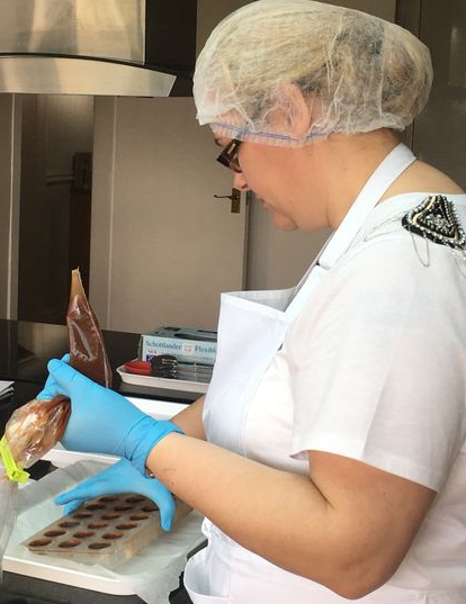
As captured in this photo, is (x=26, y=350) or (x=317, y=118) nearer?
(x=317, y=118)

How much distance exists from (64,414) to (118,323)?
12.2ft

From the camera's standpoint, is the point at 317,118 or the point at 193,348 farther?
the point at 193,348

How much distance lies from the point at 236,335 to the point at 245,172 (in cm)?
21

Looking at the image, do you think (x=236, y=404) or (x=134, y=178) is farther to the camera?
(x=134, y=178)

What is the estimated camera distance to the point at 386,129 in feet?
3.52

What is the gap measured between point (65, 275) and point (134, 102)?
6.46 ft

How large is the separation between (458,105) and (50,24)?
6.71ft

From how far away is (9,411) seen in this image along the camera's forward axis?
1960mm

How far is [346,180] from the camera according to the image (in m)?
1.04

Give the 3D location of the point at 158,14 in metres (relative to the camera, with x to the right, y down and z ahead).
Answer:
(-0.17, -0.66, 2.09)

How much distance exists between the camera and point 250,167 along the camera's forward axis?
1.10 metres

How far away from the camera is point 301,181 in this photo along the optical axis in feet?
3.48

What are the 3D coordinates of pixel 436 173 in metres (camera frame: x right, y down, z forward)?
(0.24, -0.15, 1.06)

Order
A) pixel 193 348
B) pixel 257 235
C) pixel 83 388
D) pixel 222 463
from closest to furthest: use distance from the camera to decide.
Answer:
pixel 222 463, pixel 83 388, pixel 193 348, pixel 257 235

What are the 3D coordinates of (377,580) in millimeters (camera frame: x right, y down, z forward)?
(139, 268, 876)

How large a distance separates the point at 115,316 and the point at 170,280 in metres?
0.37

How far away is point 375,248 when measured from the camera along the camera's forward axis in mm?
913

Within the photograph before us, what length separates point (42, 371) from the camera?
2.24m

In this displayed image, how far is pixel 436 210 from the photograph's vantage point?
3.15ft

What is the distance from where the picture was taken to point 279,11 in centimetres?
101

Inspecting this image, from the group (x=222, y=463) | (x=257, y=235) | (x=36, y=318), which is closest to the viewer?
(x=222, y=463)

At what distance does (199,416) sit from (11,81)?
0.95m
